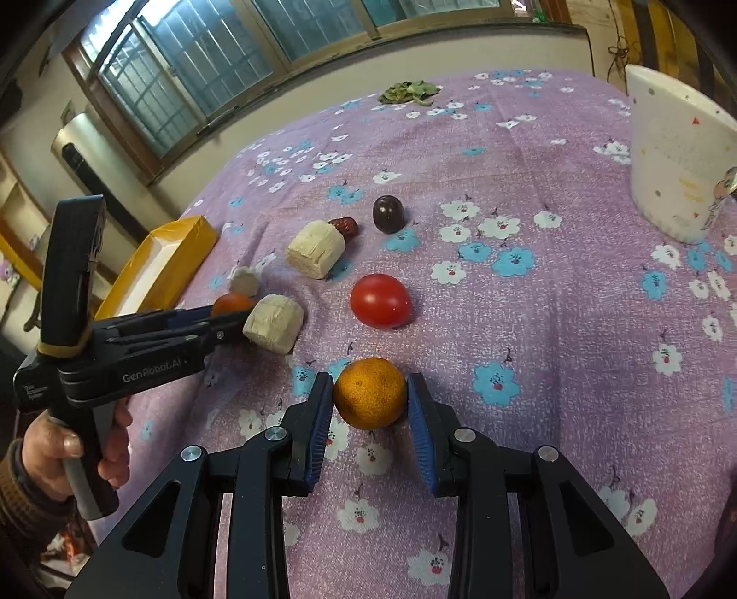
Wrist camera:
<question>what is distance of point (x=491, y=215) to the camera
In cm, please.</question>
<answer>17.3 centimeters</answer>
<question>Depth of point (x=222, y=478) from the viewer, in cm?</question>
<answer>6.3 centimeters</answer>
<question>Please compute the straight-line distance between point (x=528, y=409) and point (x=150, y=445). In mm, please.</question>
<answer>286 millimeters</answer>
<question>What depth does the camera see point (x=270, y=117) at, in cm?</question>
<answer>111.6 centimeters</answer>
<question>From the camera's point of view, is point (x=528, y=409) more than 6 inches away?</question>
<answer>no</answer>
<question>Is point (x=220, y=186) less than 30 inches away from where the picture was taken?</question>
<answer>yes</answer>
